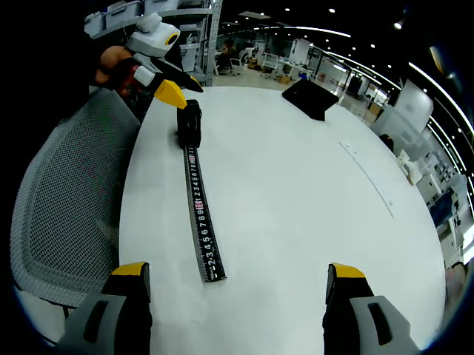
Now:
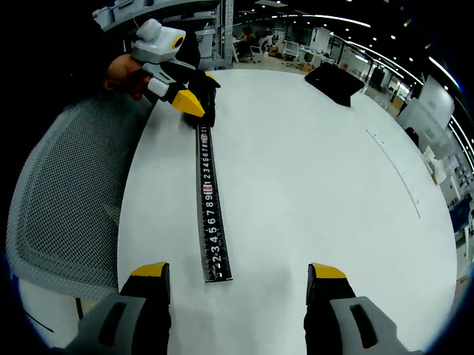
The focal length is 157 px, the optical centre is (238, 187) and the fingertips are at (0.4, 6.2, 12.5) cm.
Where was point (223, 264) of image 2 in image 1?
[217, 266]
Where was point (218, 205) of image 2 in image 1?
[209, 218]
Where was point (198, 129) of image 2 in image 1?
[185, 150]
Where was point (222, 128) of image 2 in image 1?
[207, 148]
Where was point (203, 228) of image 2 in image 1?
[198, 238]
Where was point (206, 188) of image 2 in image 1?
[197, 204]
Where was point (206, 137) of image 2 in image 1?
[193, 157]
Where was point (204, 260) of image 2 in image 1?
[201, 264]
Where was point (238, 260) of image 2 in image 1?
[230, 263]
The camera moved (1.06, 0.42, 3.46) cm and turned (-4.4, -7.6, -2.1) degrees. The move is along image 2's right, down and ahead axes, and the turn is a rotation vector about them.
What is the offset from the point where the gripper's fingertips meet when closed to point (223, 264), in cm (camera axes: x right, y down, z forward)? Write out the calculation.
In image 1: (217, 266)
Lens distortion: too large to triangulate
Depth ~ 13.4 cm
Right of the camera ~ -1.5 cm
Down from the camera ~ 7.2 cm
From the fingertips = (right, down, depth) - fingertips = (-1.5, 7.2, 13.4) - (0.4, 6.2, 12.5) = (-1.9, 1.0, 0.9) cm
Between the fingers? maybe
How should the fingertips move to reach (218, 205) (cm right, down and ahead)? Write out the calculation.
In image 1: (209, 218)
Lens distortion: small
Corrected for the turn = (209, 218) rotated by (4.4, 7.6, 2.1) degrees = (229, 205)
Shift in x = 229 - 218 = 11 px
Pixels from centre = 229 - 238 = -9 px
Depth = (focal length * move right - pixels from centre * move ahead) / shift = (157 * 1.06 - (-9) * 3.46) / 11 = (166.42 - (-31.14)) / 11 = 197.56 / 11 = 18.0 cm
Right of the camera = (x - centre x) * depth / focal length = (218 - 238) * 18.0 / 157 = -2.3 cm
Down from the camera = (y - centre y) * depth / focal length = (205 - 187) * 18.0 / 157 = 2.1 cm
From the fingertips = (right, down, depth) - fingertips = (-2.3, 2.1, 18.0) - (0.4, 6.2, 12.5) = (-2.7, -4.1, 5.5) cm
Between the fingers? no
